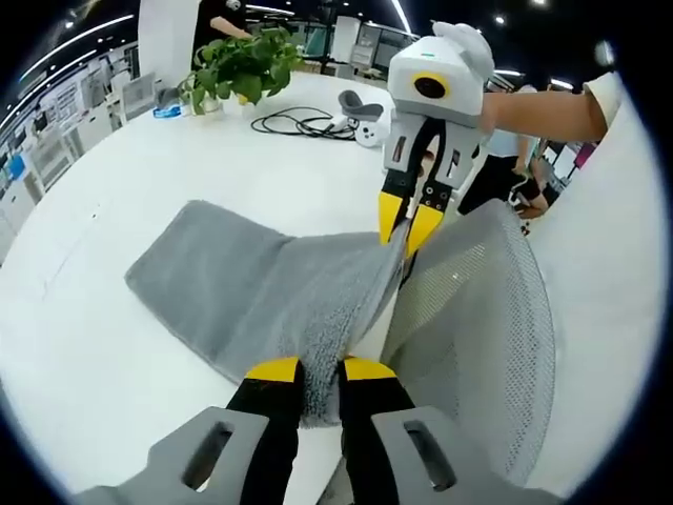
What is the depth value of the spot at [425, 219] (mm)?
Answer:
167 millimetres
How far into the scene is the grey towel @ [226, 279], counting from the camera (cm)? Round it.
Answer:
26 centimetres
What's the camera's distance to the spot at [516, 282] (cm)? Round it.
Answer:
16 centimetres
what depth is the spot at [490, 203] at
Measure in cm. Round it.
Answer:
22 centimetres
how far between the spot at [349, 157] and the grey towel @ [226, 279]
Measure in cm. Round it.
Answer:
39 centimetres
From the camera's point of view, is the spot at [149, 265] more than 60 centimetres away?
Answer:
No
